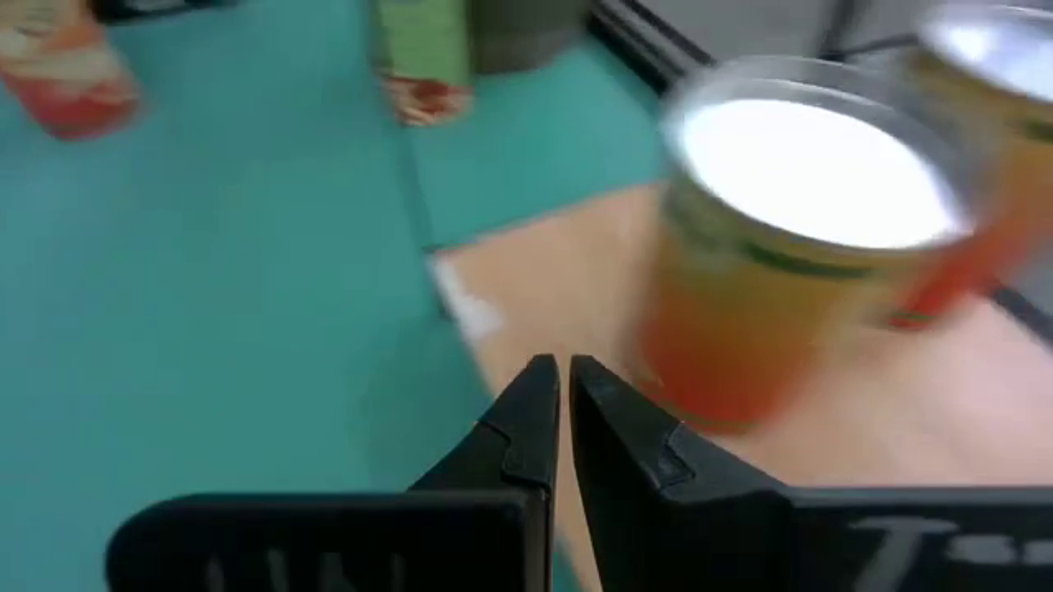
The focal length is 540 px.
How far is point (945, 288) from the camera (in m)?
0.187
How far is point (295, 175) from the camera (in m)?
0.340
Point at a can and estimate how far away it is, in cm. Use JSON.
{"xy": [813, 199], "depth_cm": 12.3}
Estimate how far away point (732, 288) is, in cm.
13.3
